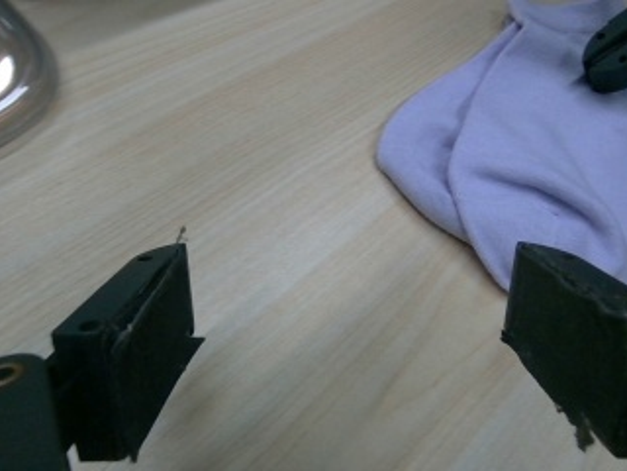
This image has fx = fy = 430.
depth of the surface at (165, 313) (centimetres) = 8
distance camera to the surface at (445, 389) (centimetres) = 12
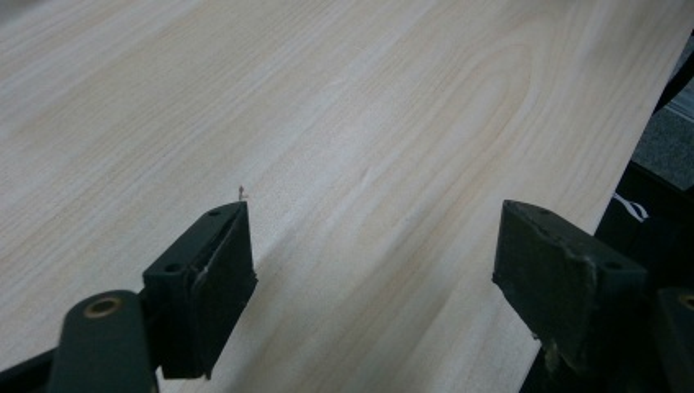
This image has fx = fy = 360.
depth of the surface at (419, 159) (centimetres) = 14
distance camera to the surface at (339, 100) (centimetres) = 15
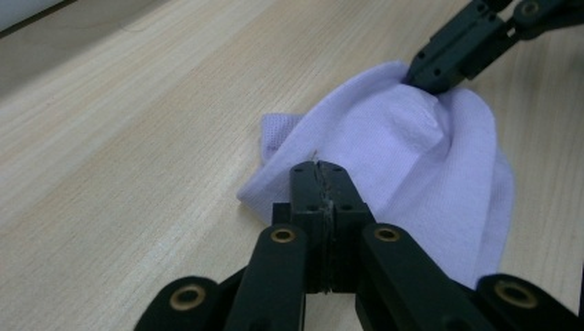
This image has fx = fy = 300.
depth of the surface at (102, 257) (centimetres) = 10
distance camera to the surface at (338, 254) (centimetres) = 7
